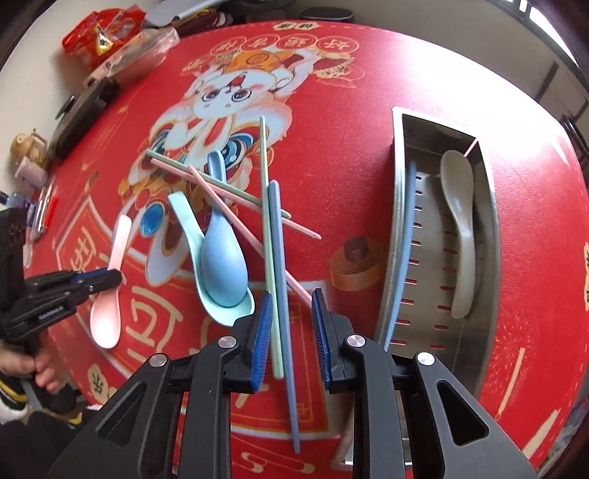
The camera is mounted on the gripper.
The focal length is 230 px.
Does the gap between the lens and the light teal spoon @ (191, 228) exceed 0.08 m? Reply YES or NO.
YES.
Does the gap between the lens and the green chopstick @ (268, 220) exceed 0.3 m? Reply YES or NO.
NO.
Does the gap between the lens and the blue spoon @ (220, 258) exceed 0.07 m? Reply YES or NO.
YES.
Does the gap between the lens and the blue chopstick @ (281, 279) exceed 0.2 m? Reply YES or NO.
NO.
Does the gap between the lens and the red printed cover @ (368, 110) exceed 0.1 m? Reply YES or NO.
YES.
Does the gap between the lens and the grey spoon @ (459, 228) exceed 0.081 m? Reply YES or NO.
YES.
